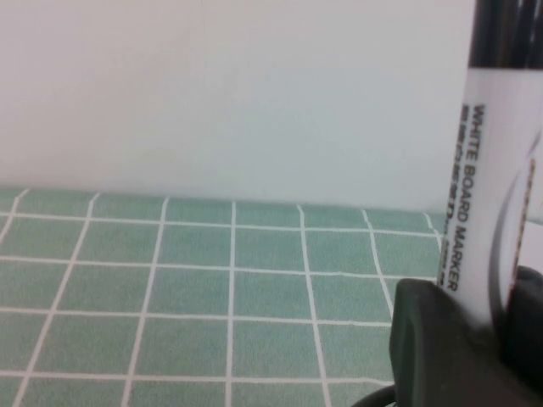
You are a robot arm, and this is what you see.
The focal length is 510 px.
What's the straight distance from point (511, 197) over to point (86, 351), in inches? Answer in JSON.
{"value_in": 9}
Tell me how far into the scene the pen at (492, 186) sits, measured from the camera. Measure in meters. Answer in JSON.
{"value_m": 0.10}
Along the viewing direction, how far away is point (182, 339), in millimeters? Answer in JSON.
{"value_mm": 287}
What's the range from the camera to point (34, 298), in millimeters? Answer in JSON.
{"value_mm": 302}
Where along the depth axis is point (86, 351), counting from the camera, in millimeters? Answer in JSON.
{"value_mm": 274}
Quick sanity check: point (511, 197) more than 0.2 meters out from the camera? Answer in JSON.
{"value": false}
